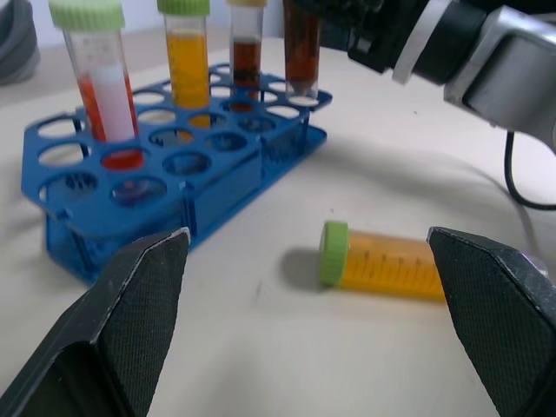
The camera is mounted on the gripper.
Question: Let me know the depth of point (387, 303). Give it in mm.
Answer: The camera is 186 millimeters from point (387, 303).

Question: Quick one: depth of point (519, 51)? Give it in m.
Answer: Its depth is about 0.19 meters.

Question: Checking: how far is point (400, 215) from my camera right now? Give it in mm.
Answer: 248 millimeters from the camera.

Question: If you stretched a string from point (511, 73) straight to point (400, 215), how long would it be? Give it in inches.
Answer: Straight line: 4 inches.

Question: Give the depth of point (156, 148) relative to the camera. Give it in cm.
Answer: That's 21 centimeters.

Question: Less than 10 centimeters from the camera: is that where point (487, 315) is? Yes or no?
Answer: yes

